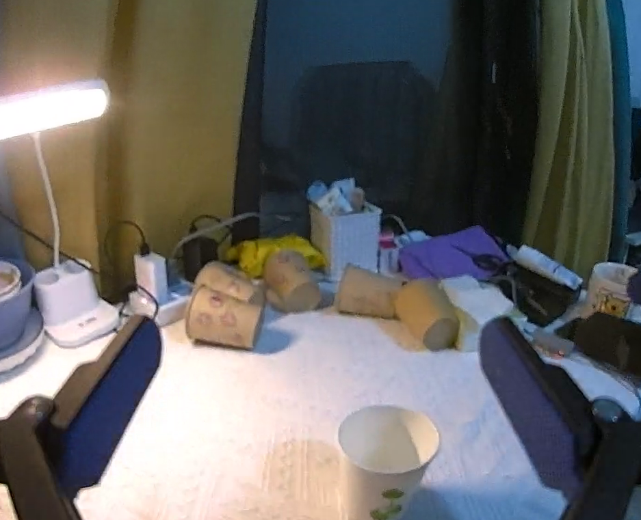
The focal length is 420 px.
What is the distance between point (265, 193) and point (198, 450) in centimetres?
52.5

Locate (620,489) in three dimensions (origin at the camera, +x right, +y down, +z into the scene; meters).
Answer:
(0.053, 0.043, 0.052)

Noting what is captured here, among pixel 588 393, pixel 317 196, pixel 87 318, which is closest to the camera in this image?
pixel 588 393

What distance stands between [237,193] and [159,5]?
1.134 feet

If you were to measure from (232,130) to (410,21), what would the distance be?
662mm

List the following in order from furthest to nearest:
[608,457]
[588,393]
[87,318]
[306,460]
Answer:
1. [87,318]
2. [588,393]
3. [306,460]
4. [608,457]

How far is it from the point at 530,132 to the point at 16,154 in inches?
49.15

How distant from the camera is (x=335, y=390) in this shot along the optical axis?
17.47 inches

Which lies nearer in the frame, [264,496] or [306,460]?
[264,496]

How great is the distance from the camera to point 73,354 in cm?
44.6

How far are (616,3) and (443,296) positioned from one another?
1182 mm

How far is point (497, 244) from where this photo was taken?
74.7 cm

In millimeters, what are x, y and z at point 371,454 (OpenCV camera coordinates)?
(39, 154, 304)

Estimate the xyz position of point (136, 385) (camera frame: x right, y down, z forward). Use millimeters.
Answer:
(-48, 34, 100)

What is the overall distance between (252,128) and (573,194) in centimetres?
95.0

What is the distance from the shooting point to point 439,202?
125.8 cm

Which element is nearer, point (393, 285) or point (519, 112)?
point (393, 285)

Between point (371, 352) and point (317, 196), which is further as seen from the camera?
point (317, 196)

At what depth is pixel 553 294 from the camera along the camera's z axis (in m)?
0.597

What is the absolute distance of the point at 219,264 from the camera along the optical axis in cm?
58.6

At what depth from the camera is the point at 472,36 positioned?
110.8 centimetres

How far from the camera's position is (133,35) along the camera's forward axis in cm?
45.3

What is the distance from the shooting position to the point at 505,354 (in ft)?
0.331
